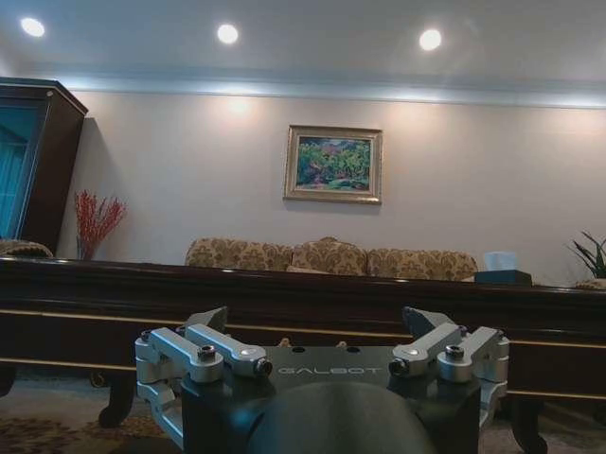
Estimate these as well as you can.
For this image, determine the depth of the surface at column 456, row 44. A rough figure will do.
About 288 cm
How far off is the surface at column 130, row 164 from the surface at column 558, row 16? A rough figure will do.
About 343 cm
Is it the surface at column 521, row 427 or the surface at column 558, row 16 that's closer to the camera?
The surface at column 521, row 427
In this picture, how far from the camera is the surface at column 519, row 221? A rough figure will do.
About 294 cm
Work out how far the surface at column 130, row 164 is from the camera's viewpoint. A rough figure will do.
About 314 cm
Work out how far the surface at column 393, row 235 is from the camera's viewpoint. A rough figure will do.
About 294 cm
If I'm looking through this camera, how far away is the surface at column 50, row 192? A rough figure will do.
About 287 cm
